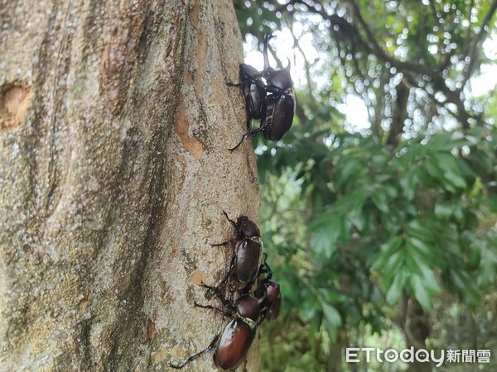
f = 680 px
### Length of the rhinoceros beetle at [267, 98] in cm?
6.8 centimetres.

